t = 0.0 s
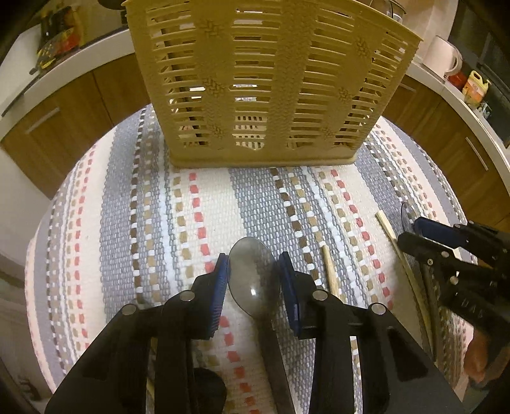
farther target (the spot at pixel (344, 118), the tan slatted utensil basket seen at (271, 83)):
The spot at pixel (344, 118)
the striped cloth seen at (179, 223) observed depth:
14.0 cm
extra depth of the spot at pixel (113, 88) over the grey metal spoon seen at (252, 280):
13.8 cm
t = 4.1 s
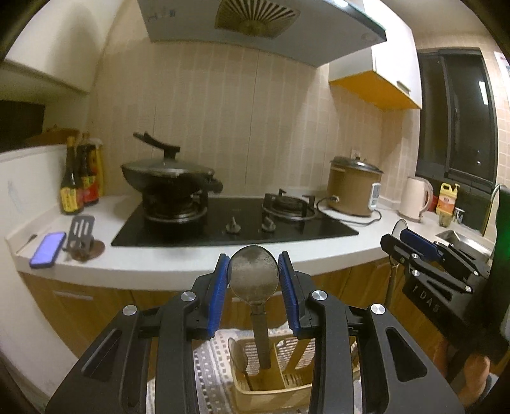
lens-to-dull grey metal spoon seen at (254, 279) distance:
11.4 cm
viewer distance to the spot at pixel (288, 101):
87.3 cm
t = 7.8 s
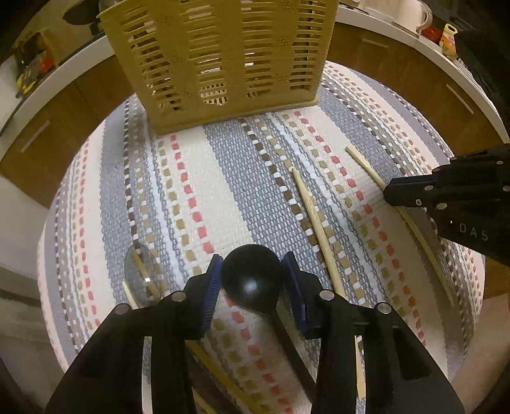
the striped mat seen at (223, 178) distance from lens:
15.3 cm
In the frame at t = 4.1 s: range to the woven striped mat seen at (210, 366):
25.0 cm
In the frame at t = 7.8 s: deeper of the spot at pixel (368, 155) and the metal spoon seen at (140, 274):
The spot at pixel (368, 155)
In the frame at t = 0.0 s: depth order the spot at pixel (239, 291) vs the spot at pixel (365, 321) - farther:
The spot at pixel (239, 291)
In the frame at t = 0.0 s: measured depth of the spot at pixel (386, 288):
12.5 cm
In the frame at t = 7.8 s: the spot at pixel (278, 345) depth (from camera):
10.7 cm
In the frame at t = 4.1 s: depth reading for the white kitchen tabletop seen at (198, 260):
37.6 cm
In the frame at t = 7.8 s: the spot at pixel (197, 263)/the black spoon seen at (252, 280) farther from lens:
The spot at pixel (197, 263)
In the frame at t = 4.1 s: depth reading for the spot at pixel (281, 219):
64.0 cm
